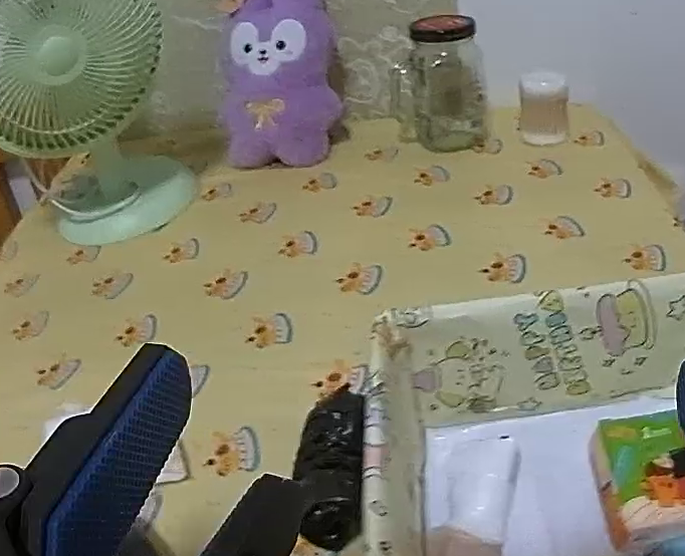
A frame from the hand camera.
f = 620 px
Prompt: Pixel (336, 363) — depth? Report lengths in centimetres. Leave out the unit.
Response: 43.5

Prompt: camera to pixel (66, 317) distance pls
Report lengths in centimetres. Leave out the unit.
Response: 52.5

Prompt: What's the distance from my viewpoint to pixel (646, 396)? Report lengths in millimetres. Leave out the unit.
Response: 330

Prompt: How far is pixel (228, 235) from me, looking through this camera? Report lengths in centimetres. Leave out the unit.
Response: 60.0

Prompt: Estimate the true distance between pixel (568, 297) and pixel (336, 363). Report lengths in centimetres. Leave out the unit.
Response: 18.6

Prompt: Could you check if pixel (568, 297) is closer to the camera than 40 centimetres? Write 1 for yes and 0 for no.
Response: 1

